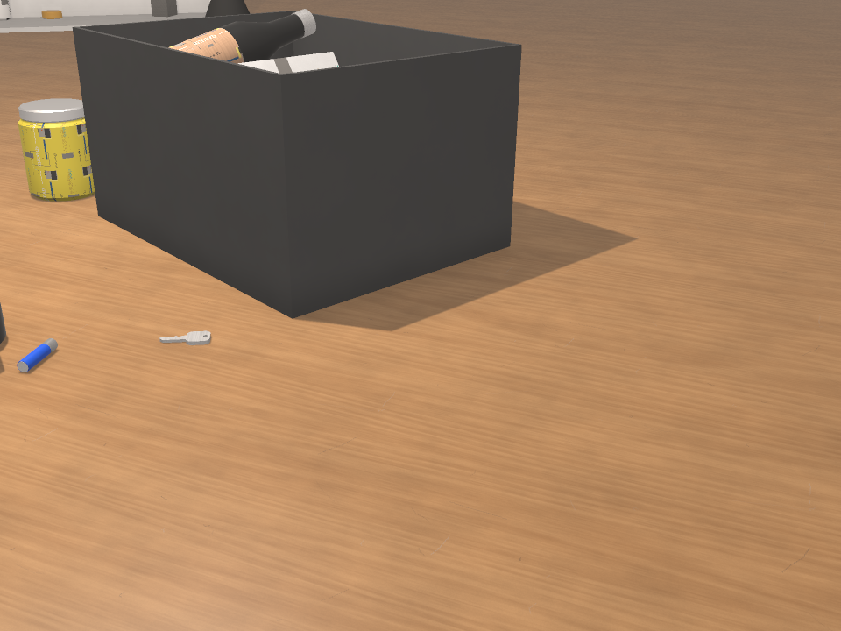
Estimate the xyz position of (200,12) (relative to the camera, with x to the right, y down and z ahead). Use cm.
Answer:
(-73.0, -100.3, 302.4)

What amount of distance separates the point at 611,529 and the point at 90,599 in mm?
306

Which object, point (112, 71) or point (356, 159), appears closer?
point (356, 159)

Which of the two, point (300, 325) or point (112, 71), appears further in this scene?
point (112, 71)

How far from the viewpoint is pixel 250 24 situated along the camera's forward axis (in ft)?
3.410

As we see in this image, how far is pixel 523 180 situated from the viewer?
127.5 cm

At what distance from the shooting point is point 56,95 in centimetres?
178.6

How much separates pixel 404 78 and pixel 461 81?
0.250 ft

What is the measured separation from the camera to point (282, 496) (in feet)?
1.935

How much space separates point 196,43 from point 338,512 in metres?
0.630

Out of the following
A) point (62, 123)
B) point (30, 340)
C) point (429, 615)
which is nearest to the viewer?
point (429, 615)

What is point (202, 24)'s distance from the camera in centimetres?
111.8

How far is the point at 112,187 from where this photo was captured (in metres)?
1.054

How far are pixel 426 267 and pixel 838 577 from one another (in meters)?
0.521

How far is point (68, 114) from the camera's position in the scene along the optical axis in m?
1.123

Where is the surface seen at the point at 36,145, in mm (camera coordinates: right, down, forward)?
(-473, -209, 1125)

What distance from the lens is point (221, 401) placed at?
70.0 centimetres
